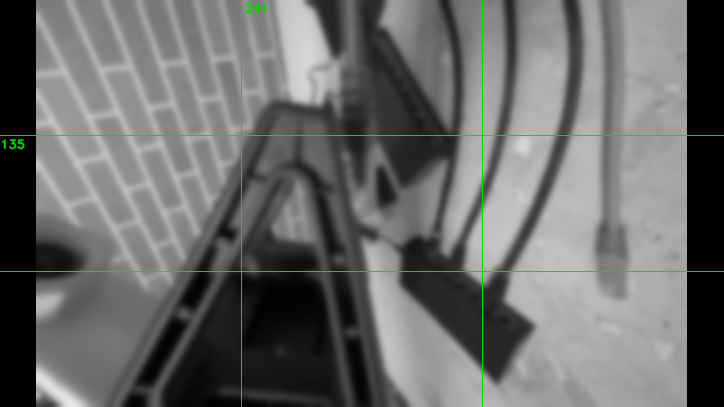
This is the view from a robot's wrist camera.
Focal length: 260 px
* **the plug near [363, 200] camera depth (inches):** 3
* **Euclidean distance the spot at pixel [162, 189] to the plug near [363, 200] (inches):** 23
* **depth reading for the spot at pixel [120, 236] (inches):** 20
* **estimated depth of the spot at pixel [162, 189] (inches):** 20
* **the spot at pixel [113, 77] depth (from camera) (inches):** 16
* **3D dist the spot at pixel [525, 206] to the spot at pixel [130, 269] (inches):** 27
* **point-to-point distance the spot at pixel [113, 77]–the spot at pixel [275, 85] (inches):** 11
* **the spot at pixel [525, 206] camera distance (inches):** 8
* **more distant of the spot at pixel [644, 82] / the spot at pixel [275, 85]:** spot at pixel [275, 85]
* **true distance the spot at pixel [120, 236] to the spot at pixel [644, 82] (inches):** 28
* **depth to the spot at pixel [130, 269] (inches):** 21
